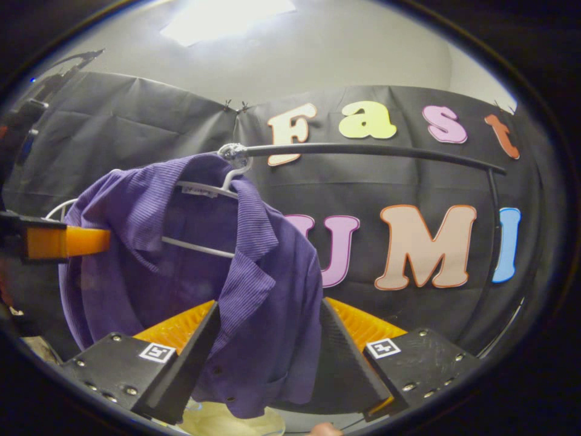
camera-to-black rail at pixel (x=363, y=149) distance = 24 cm
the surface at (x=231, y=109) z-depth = 107 cm
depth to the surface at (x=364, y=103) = 69 cm
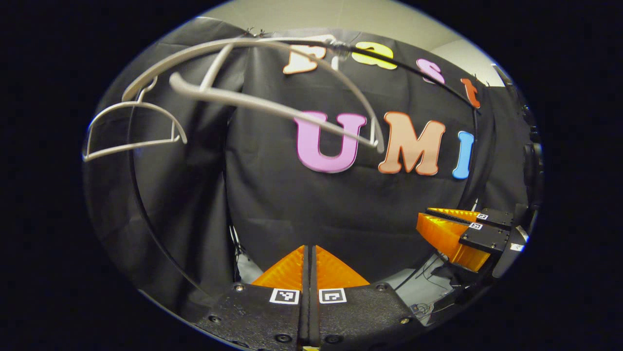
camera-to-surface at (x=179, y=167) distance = 42 cm
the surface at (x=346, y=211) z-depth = 67 cm
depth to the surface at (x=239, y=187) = 69 cm
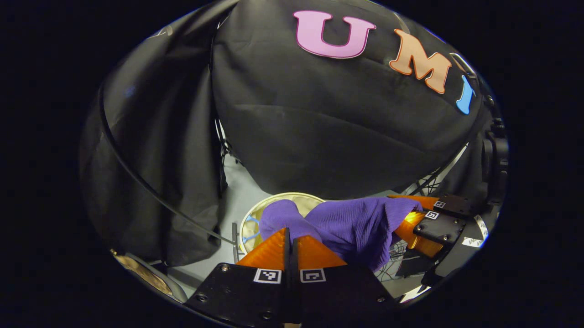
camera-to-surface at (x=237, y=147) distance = 72 cm
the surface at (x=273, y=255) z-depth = 9 cm
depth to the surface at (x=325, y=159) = 70 cm
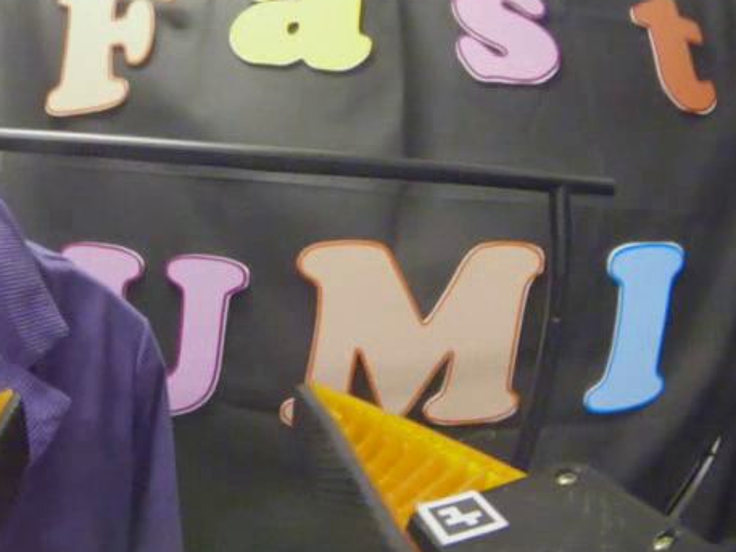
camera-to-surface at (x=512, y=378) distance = 73 cm
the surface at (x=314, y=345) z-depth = 69 cm
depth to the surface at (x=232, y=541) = 68 cm
